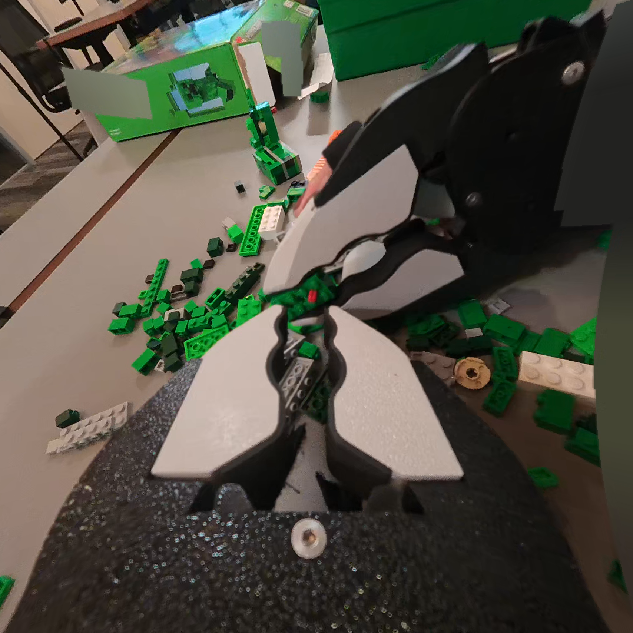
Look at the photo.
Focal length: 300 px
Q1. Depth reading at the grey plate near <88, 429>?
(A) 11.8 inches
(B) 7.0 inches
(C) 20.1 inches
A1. (B) 7.0 inches

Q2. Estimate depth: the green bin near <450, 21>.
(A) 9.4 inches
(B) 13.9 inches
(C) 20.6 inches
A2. (B) 13.9 inches

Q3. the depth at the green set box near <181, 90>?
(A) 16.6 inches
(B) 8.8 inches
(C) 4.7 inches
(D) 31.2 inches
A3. (A) 16.6 inches

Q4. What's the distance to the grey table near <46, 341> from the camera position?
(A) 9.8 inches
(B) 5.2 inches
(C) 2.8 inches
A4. (A) 9.8 inches

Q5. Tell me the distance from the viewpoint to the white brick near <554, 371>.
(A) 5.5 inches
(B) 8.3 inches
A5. (A) 5.5 inches

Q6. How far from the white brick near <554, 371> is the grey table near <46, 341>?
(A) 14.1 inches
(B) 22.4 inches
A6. (A) 14.1 inches

